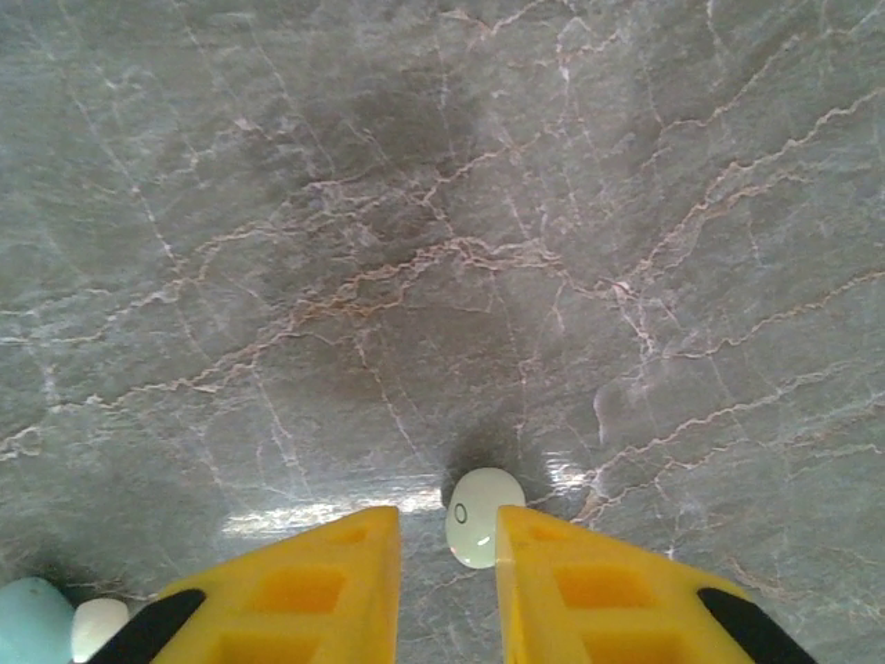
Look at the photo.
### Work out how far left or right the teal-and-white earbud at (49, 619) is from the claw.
left by 82 millimeters

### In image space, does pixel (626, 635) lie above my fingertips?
no

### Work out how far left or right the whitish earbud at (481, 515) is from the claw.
right by 6 millimeters

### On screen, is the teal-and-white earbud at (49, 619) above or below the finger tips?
below

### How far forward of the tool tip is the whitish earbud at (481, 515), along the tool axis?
13 millimeters

